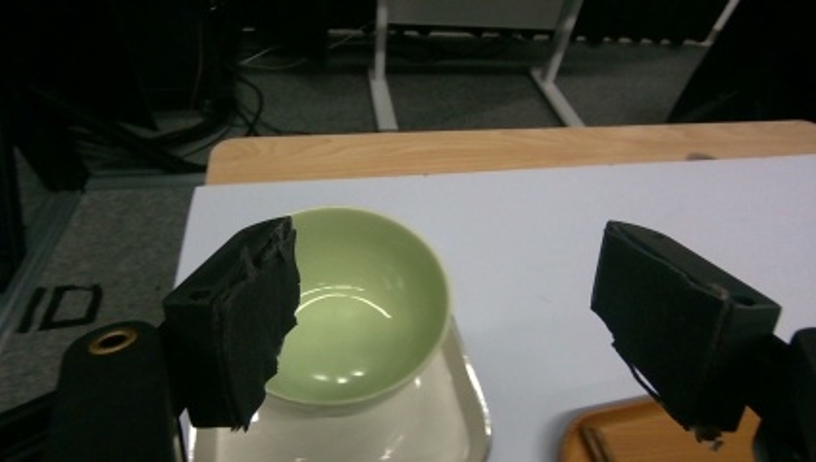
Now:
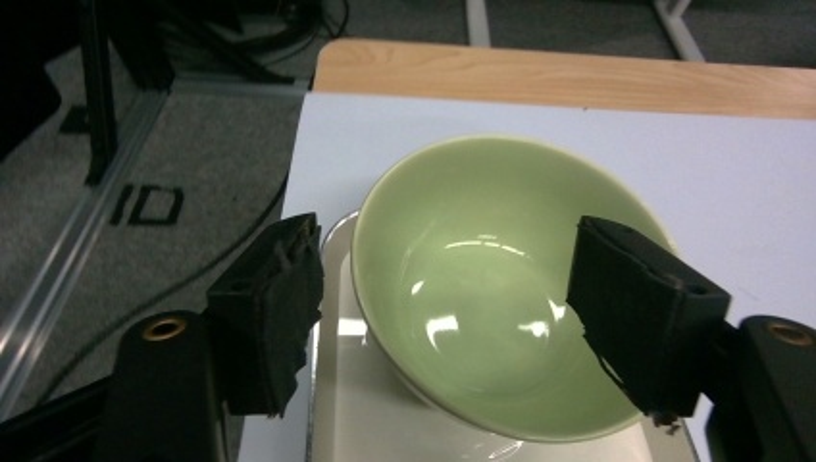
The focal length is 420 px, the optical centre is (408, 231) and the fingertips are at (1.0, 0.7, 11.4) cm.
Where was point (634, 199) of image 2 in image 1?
[425, 246]
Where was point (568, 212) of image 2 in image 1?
[391, 257]
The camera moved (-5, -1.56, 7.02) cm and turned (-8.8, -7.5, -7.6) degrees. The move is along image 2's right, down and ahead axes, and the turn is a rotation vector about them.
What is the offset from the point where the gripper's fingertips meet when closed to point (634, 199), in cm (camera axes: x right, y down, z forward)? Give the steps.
Same point in image 1: (425, 246)
Lens distortion: small
Without the rotation = (425, 246) rotated by (8.8, 7.5, 7.6) degrees = (483, 187)
Disparity in x = 483 - 634 = -151 px
Pixels from centre = 483 - 408 = 75 px
Depth = (focal length * move right - pixels from centre * move ahead) / disparity = (420 * (-5) - 75 * 7.02) / (-151) = (-2100 - 526.5) / (-151) = -2626.5 / (-151) = 17.4 cm
Right of the camera = (x - centre x) * depth / focal length = (634 - 408) * 17.4 / 420 = 9.4 cm
Down from the camera = (y - centre y) * depth / focal length = (199 - 231) * 17.4 / 420 = -1.3 cm
Offset = (right, down, depth) - fingertips = (9.4, -1.3, 17.4) - (1.0, 0.7, 11.4) = (8.4, -2.0, 6.0) cm
Is that point where the fingertips would close? no
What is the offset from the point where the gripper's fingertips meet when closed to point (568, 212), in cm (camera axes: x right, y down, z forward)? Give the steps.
Same point in image 1: (391, 257)
Lens distortion: small
Without the rotation = (391, 257) rotated by (8.8, 7.5, 7.6) degrees = (447, 194)
Disparity in x = 447 - 568 = -121 px
Pixels from centre = 447 - 408 = 39 px
Depth = (focal length * move right - pixels from centre * move ahead) / disparity = (420 * (-5) - 39 * 7.02) / (-121) = (-2100 - 273.78) / (-121) = -2373.78 / (-121) = 19.6 cm
Right of the camera = (x - centre x) * depth / focal length = (568 - 408) * 19.6 / 420 = 7.5 cm
Down from the camera = (y - centre y) * depth / focal length = (212 - 231) * 19.6 / 420 = -0.9 cm
Offset = (right, down, depth) - fingertips = (7.5, -0.9, 19.6) - (1.0, 0.7, 11.4) = (6.5, -1.6, 8.2) cm
Is that point where the fingertips would close? no
